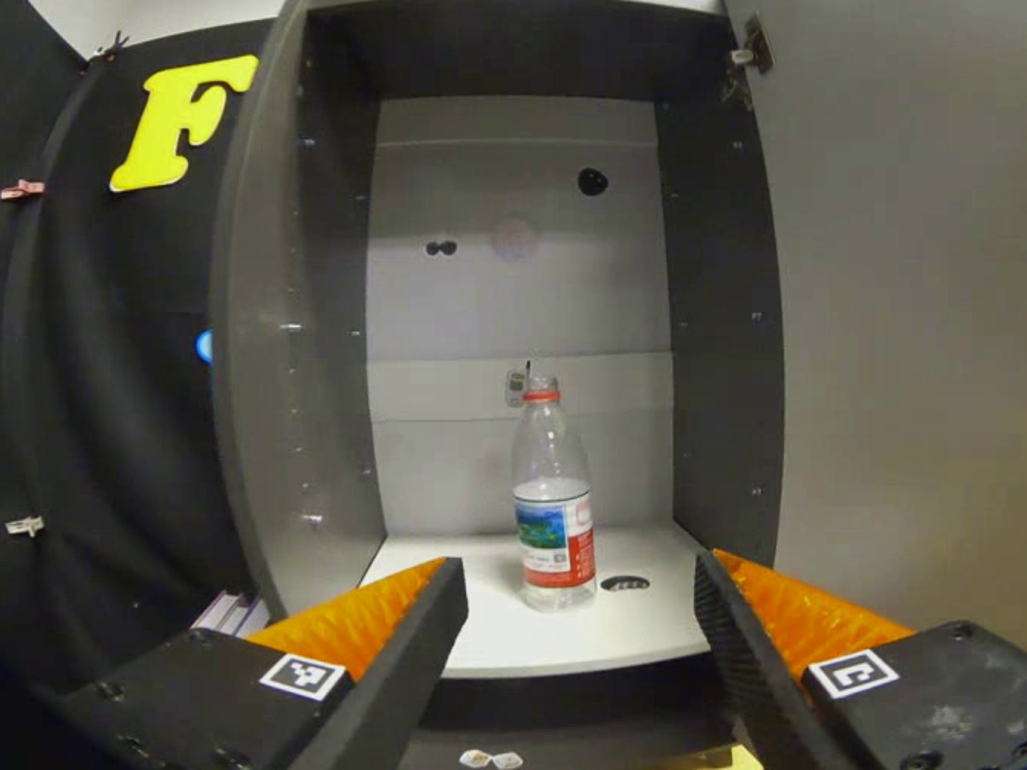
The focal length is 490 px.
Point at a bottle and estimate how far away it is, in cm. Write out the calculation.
Pixel: (550, 463)
Endpoints: (513, 488), (589, 484)
Size in pixels = √((589 - 513)² + (488 - 484)²) = 76 px
Real size ≈ 6.0 cm
Distance = focal length · real size / size in pixels = 490 · 6.0 / 76 = 38.7 cm
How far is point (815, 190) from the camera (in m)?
0.270
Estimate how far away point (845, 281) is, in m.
0.250
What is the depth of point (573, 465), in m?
0.373
